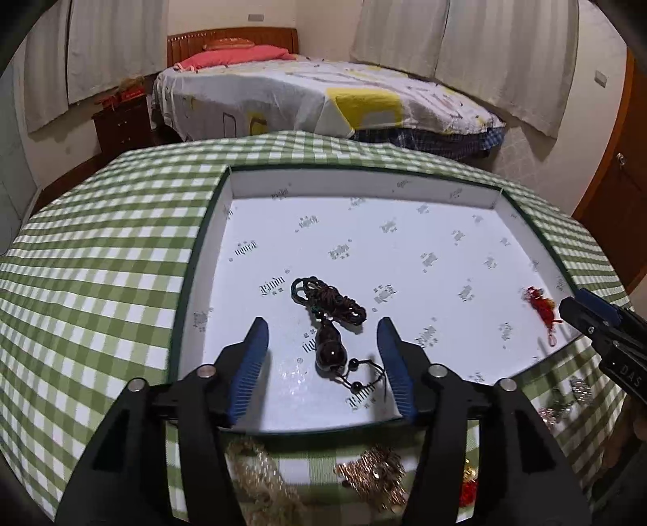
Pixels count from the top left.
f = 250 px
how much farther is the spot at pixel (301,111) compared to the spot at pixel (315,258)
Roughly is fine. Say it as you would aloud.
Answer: Twenty-three centimetres
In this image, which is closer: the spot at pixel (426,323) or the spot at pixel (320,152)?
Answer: The spot at pixel (426,323)
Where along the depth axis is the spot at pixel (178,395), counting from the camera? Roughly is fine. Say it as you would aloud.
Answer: Six centimetres
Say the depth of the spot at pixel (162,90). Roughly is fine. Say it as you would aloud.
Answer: One hundred fourteen centimetres
